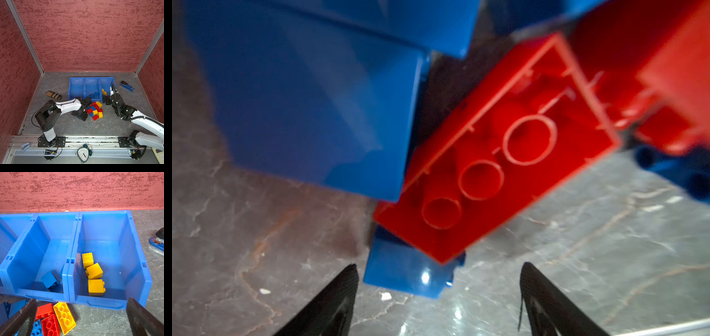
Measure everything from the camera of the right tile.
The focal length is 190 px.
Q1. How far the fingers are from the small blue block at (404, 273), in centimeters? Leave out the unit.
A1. 1.9

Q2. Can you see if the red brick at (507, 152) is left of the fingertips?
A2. No.

